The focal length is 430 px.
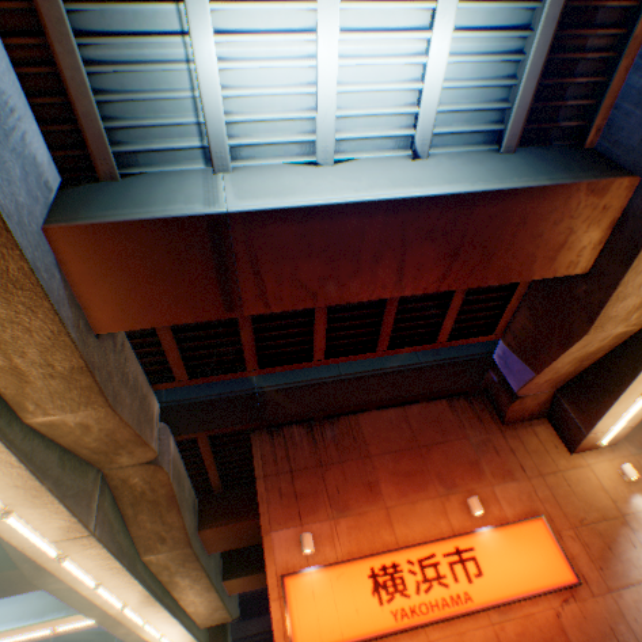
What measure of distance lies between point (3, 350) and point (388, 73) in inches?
288

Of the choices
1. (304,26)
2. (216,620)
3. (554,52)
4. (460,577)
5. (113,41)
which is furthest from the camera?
(216,620)

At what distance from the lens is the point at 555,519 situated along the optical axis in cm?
1076

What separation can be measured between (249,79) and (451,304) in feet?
22.4

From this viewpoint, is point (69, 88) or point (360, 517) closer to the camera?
point (69, 88)

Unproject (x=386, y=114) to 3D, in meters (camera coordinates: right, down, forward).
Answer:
(1.13, -3.48, 7.64)

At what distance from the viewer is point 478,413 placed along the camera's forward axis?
13160mm

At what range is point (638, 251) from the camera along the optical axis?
7.82m

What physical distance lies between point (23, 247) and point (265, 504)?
8.19 meters

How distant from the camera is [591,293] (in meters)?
8.98

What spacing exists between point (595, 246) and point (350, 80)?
18.8 ft

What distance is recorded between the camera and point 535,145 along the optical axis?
861cm

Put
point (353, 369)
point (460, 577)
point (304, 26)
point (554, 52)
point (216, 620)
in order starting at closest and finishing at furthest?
point (304, 26)
point (554, 52)
point (460, 577)
point (353, 369)
point (216, 620)

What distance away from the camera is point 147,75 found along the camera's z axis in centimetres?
671

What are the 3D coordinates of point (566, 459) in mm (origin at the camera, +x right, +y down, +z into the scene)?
(7063, 4006, 12023)

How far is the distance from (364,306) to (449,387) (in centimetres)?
504

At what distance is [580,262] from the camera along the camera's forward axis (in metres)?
8.93

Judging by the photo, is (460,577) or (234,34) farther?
(460,577)

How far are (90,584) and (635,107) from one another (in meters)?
16.3

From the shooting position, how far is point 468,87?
25.0 ft

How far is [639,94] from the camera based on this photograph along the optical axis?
7554 millimetres

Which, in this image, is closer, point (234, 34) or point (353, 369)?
point (234, 34)

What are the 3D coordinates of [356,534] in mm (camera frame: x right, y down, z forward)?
(896, 5344, 10455)
